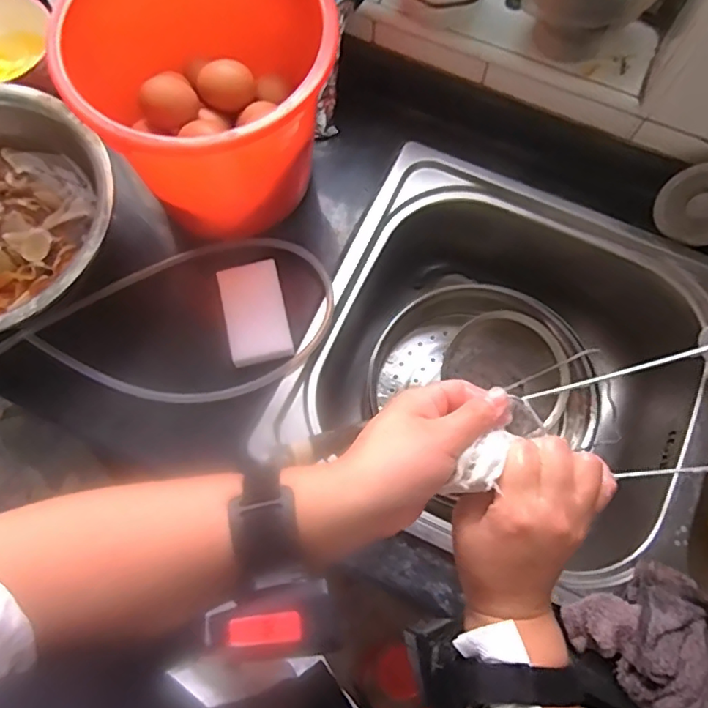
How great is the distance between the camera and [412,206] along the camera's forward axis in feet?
2.076

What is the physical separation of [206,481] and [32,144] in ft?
1.679

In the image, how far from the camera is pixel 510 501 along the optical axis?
31.9cm

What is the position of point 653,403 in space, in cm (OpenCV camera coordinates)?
(36.3, 6.4, 68.7)

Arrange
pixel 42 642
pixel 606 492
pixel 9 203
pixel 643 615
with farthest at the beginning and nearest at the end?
1. pixel 9 203
2. pixel 643 615
3. pixel 606 492
4. pixel 42 642

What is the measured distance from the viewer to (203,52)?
21.93 inches

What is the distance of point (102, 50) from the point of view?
0.506 m

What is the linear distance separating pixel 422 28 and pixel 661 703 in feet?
2.186

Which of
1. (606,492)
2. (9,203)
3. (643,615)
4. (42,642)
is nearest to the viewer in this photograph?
(42,642)

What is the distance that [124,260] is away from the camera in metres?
0.586

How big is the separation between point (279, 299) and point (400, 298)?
18.8cm

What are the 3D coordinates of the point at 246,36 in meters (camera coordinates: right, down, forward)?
(-0.106, -0.305, 0.558)

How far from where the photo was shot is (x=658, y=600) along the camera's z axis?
47.1 cm

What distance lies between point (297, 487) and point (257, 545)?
0.036 meters

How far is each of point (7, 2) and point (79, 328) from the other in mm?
386

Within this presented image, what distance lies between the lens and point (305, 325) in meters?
0.563

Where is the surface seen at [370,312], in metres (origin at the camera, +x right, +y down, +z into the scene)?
(0.018, -0.048, 0.697)

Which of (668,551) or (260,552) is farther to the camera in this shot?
(668,551)

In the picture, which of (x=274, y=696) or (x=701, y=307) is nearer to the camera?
(x=274, y=696)

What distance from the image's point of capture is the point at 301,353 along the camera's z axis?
55.1cm

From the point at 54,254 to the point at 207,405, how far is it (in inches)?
8.35

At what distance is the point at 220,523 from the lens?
29.1 cm
